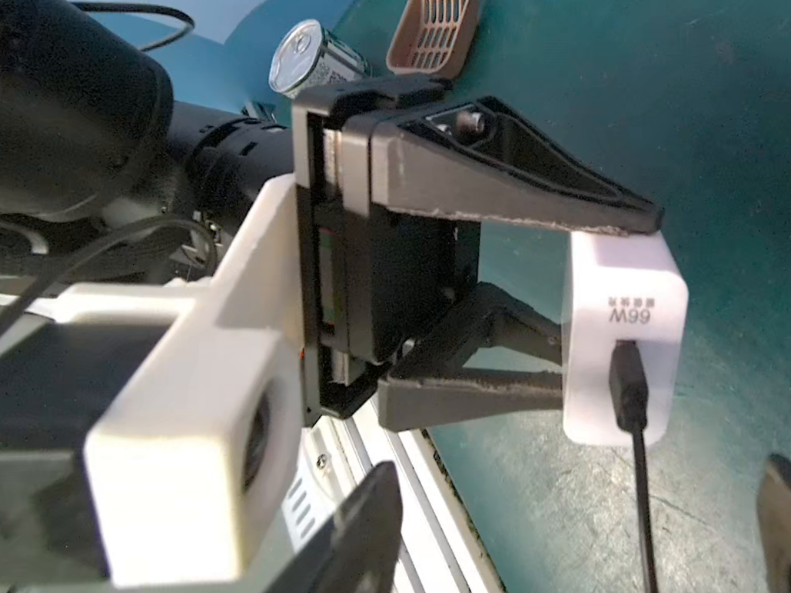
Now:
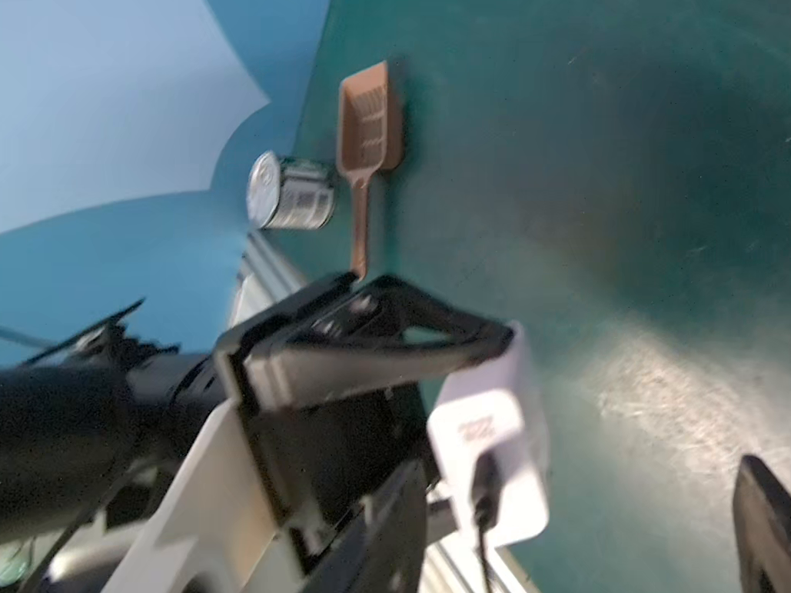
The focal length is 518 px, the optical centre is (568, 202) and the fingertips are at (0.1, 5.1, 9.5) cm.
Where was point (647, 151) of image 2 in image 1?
[761, 127]
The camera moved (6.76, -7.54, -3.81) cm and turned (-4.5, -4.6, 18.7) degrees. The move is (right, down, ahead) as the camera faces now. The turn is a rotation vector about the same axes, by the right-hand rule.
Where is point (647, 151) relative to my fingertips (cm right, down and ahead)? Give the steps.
Match in image 1: (761, 127)
Lens distortion: small
Without the rotation = (761, 127) rotated by (4.5, 4.6, -18.7) degrees = (770, 14)
Shift in y = 14 − 151 = -137 px
Pixels from centre = 14 − 202 = -188 px
Depth = (focal length × move down − pixels from centre × move ahead) / shift = (518 × (-7.54) − (-188) × (-3.81)) / (-137) = (-3905.72 − 716.28) / (-137) = -4622 / (-137) = 33.7 cm
Right of the camera ≈ 5.2 cm
Down from the camera ≈ -3.1 cm
Offset = (right, down, depth) − fingertips = (5.2, -3.1, 33.7) − (0.1, 5.1, 9.5) = (5.1, -8.2, 24.2) cm
Between the fingers? no
